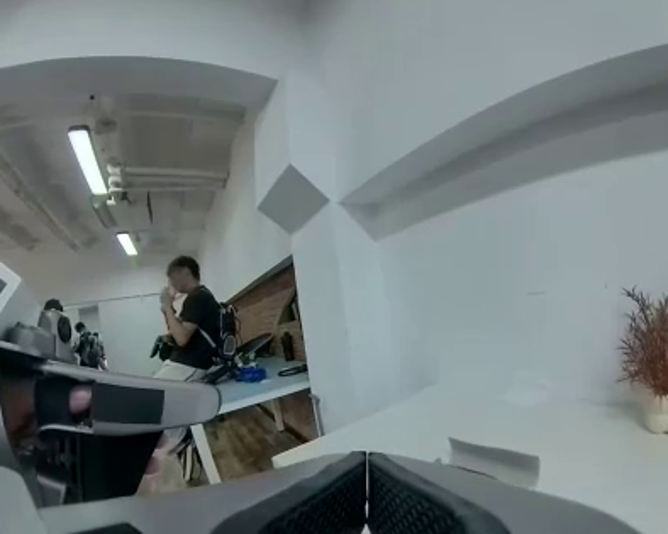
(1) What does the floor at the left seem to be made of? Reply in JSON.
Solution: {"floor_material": "wood"}
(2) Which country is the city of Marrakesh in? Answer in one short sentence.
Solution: Marrakesh is in Morocco.
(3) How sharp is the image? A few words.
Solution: Somewhat soft and slightly blurry
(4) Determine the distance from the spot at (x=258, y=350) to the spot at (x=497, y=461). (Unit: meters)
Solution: Around 1.931 m.
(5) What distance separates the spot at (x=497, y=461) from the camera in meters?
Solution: Around 0.255 m.
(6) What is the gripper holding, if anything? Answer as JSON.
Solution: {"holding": null}
